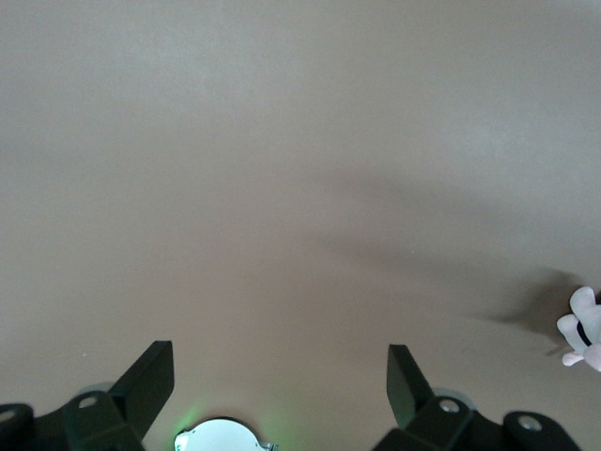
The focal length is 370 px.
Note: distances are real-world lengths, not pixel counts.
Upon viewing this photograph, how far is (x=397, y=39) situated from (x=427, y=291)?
386 mm

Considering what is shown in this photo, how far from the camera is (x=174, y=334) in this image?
633 mm

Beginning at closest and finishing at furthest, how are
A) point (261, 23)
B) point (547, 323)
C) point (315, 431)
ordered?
point (261, 23), point (547, 323), point (315, 431)

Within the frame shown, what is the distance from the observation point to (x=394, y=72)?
50.6 centimetres

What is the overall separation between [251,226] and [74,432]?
484mm

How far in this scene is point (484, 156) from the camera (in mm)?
537

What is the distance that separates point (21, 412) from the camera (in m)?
0.11

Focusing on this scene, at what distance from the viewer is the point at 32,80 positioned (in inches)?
20.31

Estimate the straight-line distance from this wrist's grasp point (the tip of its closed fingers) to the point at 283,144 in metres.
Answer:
0.42

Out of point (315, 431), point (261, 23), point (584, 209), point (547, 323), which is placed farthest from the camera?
point (315, 431)

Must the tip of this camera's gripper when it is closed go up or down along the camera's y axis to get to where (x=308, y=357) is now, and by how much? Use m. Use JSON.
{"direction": "down", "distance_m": 0.164}

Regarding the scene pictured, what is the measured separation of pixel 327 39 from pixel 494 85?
0.797ft

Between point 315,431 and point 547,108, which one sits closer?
point 547,108

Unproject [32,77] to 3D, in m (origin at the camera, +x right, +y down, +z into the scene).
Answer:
(-0.386, -0.217, 0.515)

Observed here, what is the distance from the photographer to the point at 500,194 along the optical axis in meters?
0.55

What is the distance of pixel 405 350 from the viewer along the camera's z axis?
0.14 meters

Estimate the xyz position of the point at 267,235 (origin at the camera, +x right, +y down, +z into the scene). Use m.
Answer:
(-0.057, 0.009, 0.578)

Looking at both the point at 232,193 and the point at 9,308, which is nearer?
the point at 232,193

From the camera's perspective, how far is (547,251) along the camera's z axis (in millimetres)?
578

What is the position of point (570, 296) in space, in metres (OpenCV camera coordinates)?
(0.445, 0.111, 0.600)

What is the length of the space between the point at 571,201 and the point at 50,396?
963 mm

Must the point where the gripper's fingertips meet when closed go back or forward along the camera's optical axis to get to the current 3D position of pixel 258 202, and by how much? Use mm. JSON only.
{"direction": "forward", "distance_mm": 399}

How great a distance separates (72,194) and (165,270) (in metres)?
0.18

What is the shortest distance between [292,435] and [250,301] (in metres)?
0.29

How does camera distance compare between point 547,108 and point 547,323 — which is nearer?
point 547,108

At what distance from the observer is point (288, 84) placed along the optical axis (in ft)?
1.68

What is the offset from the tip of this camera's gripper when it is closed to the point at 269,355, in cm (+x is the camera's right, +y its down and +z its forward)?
(-4.8, 16.1, 47.9)
